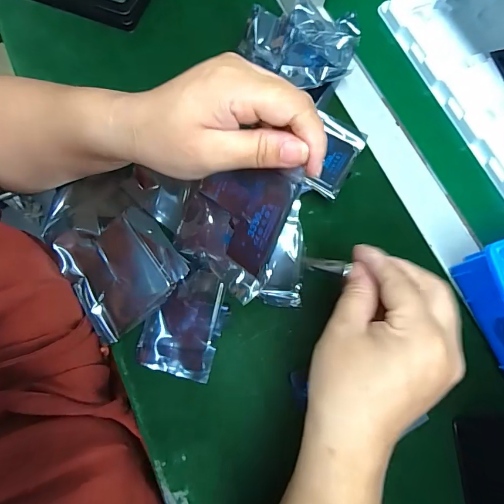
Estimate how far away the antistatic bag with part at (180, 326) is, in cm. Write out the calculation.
Endpoints: (202, 268), (174, 376)
Physical size ≈ 9.5 cm
Apparent size = √((202 - 174)² + (376 - 268)²) = 112 px
Focal length ≈ 370 px
Depth = focal length × physical size / apparent size = 370 × 9.5 / 112 = 31.4 cm
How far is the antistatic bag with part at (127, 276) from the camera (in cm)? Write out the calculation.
Endpoints: (64, 214), (144, 319)
Physical size ≈ 11.3 cm
Apparent size = √((144 - 64)² + (319 - 214)²) = 132 px
Depth = focal length × physical size / apparent size = 370 × 11.3 / 132 = 31.7 cm
